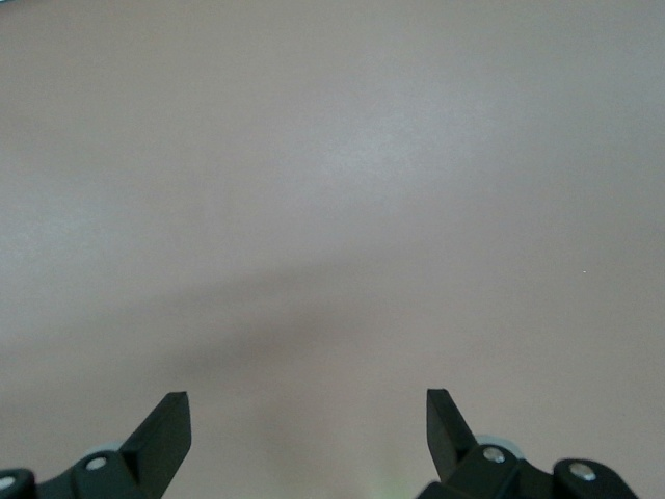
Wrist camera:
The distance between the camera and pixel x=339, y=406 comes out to 66.7 cm.
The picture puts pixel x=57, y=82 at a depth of 61.1 cm.
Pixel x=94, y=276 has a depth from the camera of 64.4 cm.
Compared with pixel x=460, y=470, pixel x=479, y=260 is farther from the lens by 53.3 cm.
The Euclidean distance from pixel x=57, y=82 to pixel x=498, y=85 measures 67.3 cm.
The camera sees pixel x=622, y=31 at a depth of 59.4 cm.
